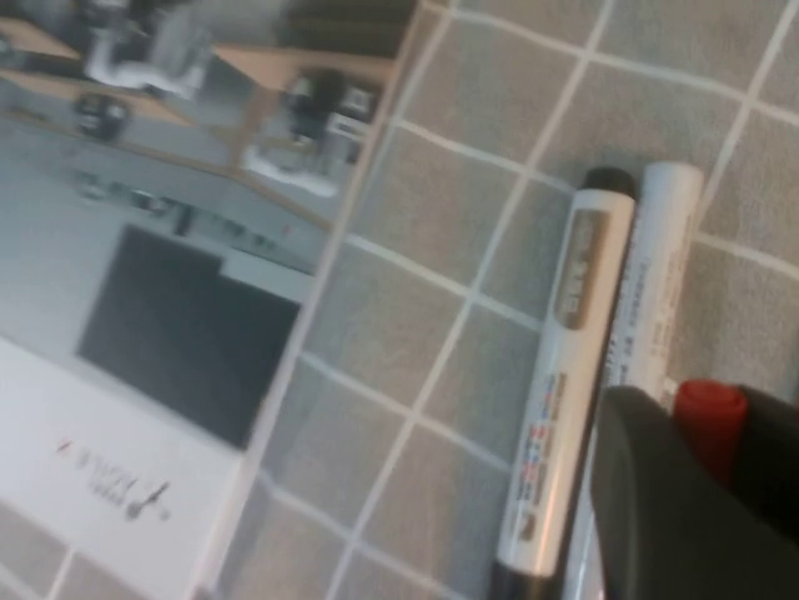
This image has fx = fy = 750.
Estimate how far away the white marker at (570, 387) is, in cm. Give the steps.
Physical size ~ 1.6 cm
Opposite edges: (532, 380), (595, 392)
Size in the image = sqrt((595 - 532)**2 + (392 - 380)**2) = 64 px
Distance = focal length * physical size / size in the image = 750 * 1.6 / 64 = 18.8 cm
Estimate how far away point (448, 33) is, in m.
0.233
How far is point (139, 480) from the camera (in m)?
0.247
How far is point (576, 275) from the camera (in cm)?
19.5
